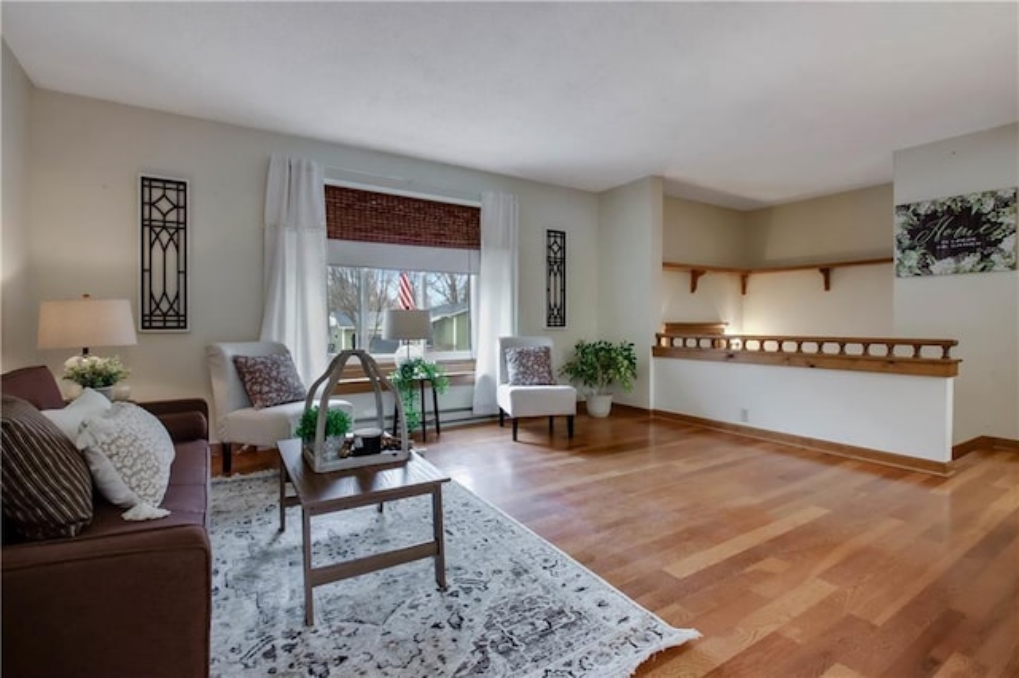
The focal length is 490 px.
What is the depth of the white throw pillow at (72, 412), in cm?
184.3
